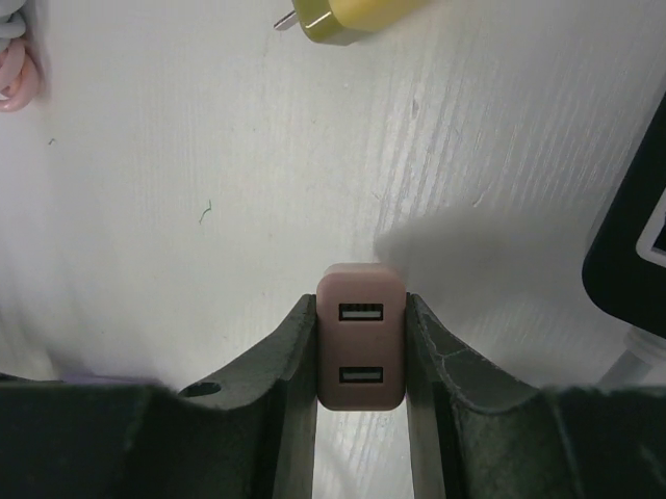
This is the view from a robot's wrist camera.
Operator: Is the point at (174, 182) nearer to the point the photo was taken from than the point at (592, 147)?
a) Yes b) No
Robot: b)
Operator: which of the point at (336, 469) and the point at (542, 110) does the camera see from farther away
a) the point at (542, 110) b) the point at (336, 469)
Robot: b)
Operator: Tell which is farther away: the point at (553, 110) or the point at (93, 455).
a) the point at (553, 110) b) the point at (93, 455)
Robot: a)
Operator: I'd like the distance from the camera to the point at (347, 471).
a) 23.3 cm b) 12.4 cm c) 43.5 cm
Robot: a)
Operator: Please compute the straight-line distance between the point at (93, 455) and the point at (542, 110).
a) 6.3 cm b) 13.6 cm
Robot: b)
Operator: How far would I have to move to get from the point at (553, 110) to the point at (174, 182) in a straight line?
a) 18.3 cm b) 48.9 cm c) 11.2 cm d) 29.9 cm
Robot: a)
